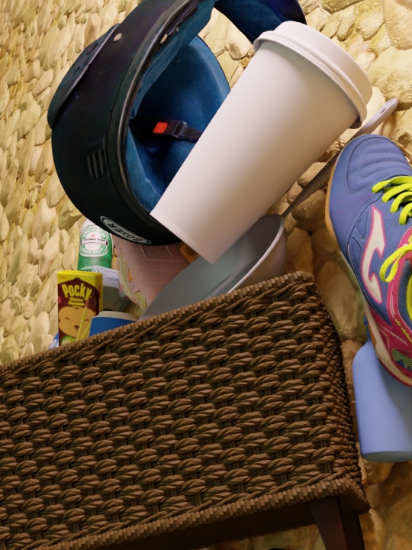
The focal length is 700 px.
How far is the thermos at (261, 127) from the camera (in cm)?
68.4
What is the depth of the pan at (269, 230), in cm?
70.4
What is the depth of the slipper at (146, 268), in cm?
87.8
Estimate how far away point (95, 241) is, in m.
1.065
